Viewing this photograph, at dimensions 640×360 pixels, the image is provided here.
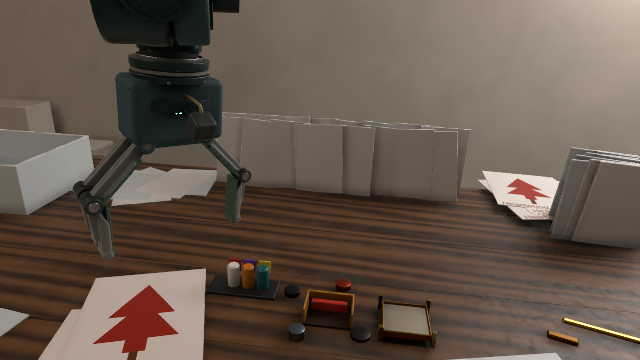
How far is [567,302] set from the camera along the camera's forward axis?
875 millimetres

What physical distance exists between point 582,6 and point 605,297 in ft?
5.196

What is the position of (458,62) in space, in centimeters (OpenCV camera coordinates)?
(67.5, -57.2, 209.2)

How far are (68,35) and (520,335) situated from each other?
2498mm

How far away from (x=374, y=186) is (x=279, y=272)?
0.519m

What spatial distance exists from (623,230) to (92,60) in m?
2.464

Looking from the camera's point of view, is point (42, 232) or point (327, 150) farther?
point (327, 150)

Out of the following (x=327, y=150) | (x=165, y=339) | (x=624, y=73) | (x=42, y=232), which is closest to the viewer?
(x=165, y=339)

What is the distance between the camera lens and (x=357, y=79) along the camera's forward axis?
85.79 inches

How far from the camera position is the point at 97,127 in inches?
96.48

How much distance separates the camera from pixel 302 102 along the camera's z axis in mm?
2256

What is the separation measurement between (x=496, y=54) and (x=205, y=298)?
5.979ft

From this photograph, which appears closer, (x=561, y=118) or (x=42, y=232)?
(x=42, y=232)

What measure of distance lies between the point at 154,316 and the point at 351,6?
1.736m

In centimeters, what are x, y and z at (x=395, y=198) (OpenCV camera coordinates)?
(23.6, 5.8, 134.0)

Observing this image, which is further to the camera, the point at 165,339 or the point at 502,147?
the point at 502,147

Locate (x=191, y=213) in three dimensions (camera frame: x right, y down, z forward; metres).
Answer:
(-0.355, 0.093, 1.187)

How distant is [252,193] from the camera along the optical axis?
1.329 meters

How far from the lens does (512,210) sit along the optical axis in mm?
1235

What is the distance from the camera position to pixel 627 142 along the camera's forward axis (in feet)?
6.985

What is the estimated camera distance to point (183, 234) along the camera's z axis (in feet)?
3.528

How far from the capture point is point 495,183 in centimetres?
142.5

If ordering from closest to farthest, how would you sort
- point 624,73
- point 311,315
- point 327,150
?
point 311,315
point 327,150
point 624,73
